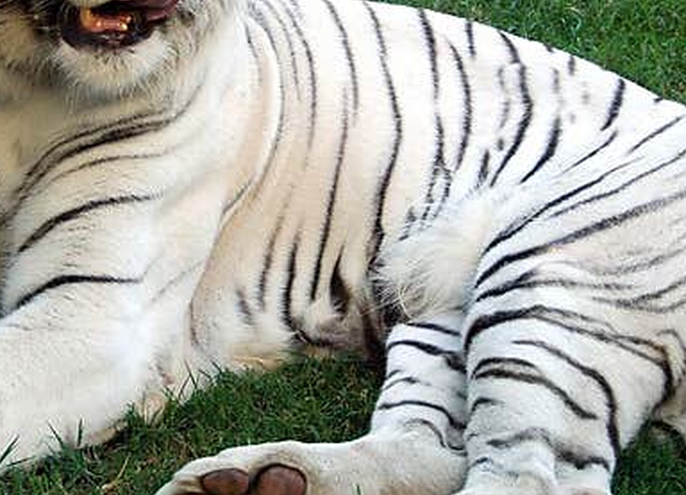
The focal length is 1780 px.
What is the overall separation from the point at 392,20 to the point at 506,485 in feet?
4.67

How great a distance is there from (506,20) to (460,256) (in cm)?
207

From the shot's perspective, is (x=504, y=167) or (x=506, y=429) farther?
(x=504, y=167)

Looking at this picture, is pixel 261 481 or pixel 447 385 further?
pixel 447 385

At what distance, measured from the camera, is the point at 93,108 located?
3.50 metres

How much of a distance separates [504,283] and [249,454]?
74 centimetres

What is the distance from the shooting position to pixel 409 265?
151 inches

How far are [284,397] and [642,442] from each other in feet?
2.39

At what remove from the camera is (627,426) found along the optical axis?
11.0 feet

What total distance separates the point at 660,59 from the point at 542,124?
5.48 ft

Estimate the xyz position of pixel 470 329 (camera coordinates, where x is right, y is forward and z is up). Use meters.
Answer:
(0.25, 3.53, -0.16)

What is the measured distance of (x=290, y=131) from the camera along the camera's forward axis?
12.8ft

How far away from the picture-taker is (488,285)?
3588 mm

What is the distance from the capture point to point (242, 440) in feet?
11.6

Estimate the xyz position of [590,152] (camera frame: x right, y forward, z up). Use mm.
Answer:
(529, 3871, 204)

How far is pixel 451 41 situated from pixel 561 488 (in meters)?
1.36

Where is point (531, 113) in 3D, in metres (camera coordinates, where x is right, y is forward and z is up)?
(0.42, 4.00, 0.30)

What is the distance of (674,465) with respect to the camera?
3437 mm

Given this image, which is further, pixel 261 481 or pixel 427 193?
pixel 427 193

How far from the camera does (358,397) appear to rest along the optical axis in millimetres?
3753

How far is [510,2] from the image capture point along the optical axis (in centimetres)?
584
